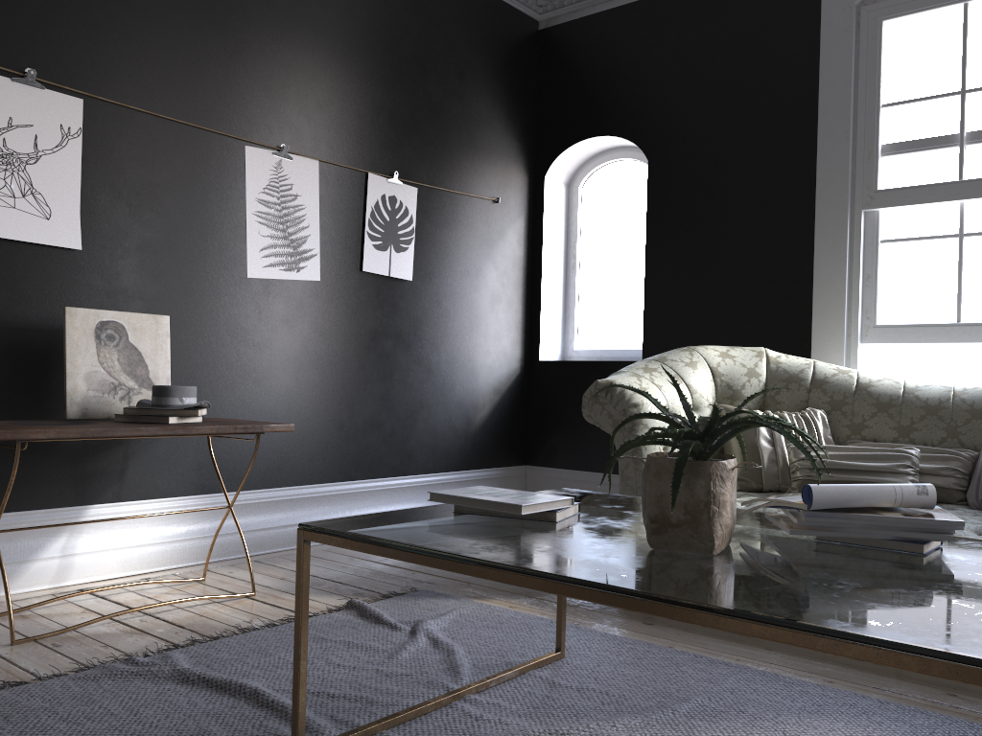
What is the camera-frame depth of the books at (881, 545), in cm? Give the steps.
Opposite edges: (817, 541), (941, 545)
True span across the view ≈ 28.2 cm
Span in pixels = √((941 - 817)² + (545 - 541)²) = 124 px
Focal length ≈ 850 px
Distance from the camera = focal length · true span / span in pixels = 850 · 28.2 / 124 = 193.3 cm
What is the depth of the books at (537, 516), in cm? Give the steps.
Opposite edges: (454, 514), (579, 511)
True span across the view ≈ 32.8 cm
Span in pixels = √((579 - 454)² + (514 - 511)²) = 125 px
Distance from the camera = focal length · true span / span in pixels = 850 · 32.8 / 125 = 223.0 cm
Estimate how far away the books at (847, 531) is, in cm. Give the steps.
Opposite edges: (765, 511), (951, 539)
True span across the view ≈ 43.5 cm
Span in pixels = √((951 - 765)² + (539 - 511)²) = 188 px
Distance from the camera = focal length · true span / span in pixels = 850 · 43.5 / 188 = 196.7 cm
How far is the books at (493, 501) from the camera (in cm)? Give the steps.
Opposite edges: (431, 491), (565, 507)
True span across the view ≈ 34.5 cm
Span in pixels = √((565 - 431)² + (507 - 491)²) = 135 px
Distance from the camera = focal length · true span / span in pixels = 850 · 34.5 / 135 = 217.2 cm
